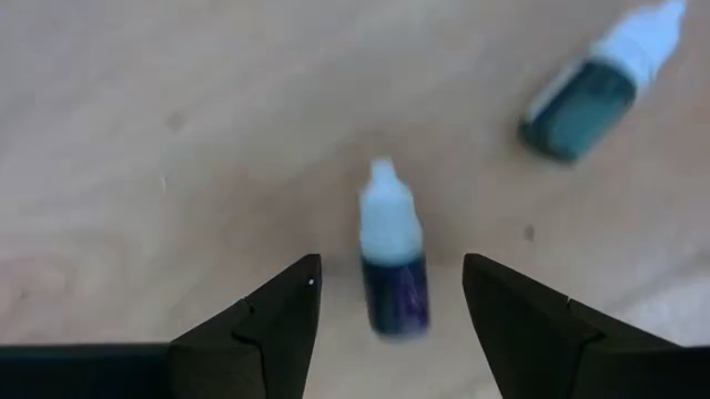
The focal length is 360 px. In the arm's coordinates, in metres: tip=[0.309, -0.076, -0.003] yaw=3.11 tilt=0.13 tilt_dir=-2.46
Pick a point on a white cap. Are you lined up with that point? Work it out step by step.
White cap: at (389, 226)
Going straight down, the gripper lands at: (391, 265)
Gap right in the image ≈ -0.001 m
Gap up in the image ≈ 0.014 m
Image right, in the arm's axes = (cos(yaw), sin(yaw)) = (cos(3.11), sin(3.11)) = (-1.000, 0.032)
Image up, in the arm's axes = (-sin(yaw), cos(yaw)) = (-0.032, -1.000)
Move = gap right × image right + gap up × image up = -0.001 × (-1.000, 0.032) + 0.014 × (-0.032, -1.000) = (0.001, -0.014) m
Target = tip + move = (0.309, -0.076) + (0.001, -0.014) = (0.310, -0.090) m
Distance to move = √(0.001² + (-0.014)²) = 0.014 m
Lined up (within 0.02 m)? 0.014 < 0.02, so yes
